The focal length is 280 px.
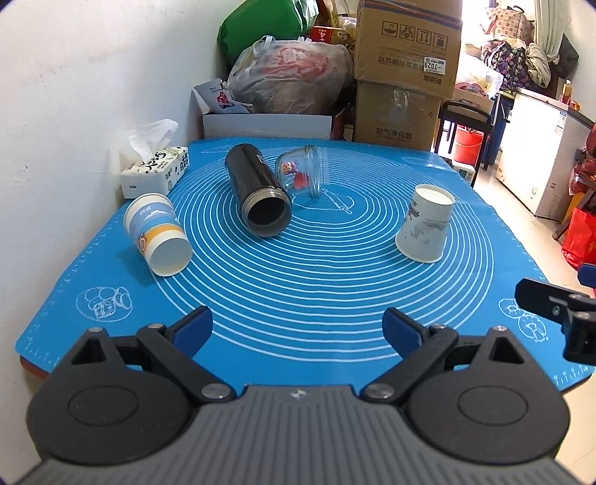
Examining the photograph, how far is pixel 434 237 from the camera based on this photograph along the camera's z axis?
297 millimetres

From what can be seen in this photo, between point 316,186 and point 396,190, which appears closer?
point 316,186

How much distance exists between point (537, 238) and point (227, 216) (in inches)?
67.71

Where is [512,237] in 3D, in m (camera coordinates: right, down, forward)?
(0.359, -0.011, 0.368)

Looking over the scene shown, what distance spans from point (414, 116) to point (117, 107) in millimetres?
719

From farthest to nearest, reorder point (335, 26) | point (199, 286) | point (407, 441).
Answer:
1. point (335, 26)
2. point (199, 286)
3. point (407, 441)

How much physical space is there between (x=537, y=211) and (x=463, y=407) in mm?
2072

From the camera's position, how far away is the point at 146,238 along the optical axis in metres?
0.258

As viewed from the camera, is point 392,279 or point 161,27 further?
point 161,27

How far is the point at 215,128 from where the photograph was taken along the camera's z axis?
703 millimetres

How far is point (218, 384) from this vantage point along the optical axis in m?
0.062

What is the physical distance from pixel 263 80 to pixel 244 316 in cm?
67.0

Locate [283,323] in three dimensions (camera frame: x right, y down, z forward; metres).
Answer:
(-0.014, 0.072, 0.244)

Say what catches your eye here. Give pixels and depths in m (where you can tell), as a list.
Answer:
- dark flask (259, 190): 0.317 m
- tissue box (157, 169): 0.396 m
- small glass jar (304, 175)

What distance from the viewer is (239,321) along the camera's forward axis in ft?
0.799

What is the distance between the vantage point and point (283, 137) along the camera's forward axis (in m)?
0.692

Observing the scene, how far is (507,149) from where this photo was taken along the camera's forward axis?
1.708 metres

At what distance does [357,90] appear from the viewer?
68.0 cm
